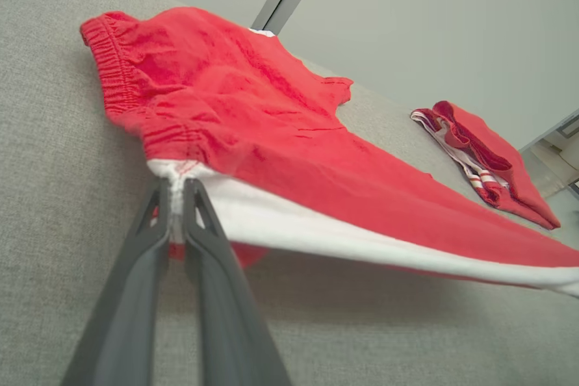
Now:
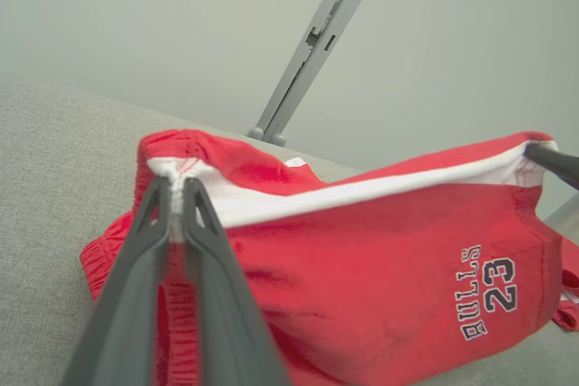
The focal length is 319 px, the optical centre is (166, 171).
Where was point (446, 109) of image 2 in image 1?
[428, 39]
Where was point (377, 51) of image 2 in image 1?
out of view
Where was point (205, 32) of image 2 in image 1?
out of view
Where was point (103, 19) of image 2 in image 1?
out of view
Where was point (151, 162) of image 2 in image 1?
on the gripper
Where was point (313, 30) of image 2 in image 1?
out of view
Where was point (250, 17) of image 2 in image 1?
out of view
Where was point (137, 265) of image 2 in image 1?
on the gripper
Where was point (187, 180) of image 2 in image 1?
on the gripper
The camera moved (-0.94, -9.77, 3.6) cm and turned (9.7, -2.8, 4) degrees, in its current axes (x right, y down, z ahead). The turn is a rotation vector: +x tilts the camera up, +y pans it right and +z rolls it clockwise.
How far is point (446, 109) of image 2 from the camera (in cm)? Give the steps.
Same point in image 1: (428, 39)
Lens distortion: too large to triangulate
Estimated depth: about 79.3 cm
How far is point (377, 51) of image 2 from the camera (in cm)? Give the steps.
Same point in image 1: out of view, so can't triangulate
Estimated depth: about 70.9 cm
